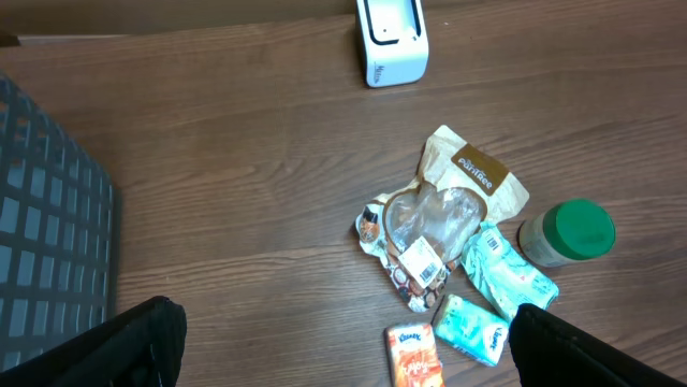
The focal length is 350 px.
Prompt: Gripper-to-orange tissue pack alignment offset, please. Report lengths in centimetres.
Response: right 7.6 centimetres; down 25.5 centimetres

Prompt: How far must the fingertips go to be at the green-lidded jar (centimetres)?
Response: 37.1 centimetres

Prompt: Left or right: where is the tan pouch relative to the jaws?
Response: right

